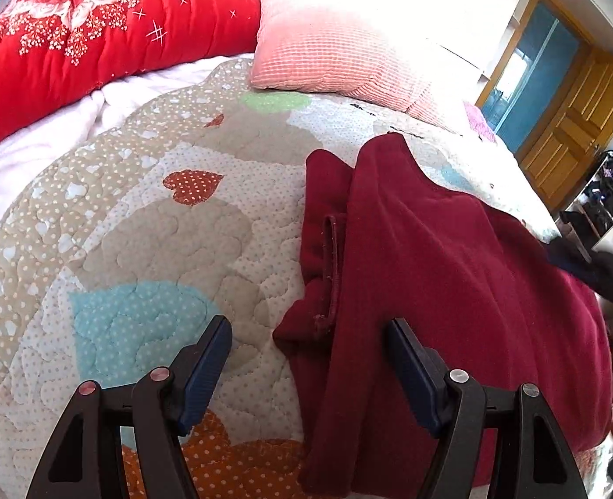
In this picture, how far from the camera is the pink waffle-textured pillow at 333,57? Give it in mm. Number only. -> 298
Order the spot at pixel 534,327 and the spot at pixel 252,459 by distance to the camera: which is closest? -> spot at pixel 252,459
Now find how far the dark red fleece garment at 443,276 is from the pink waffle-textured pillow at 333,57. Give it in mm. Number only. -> 318
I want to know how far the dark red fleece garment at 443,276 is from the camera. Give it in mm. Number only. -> 142
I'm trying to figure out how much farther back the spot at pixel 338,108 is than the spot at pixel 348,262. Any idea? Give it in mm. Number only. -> 198
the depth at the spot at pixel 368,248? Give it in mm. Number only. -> 134
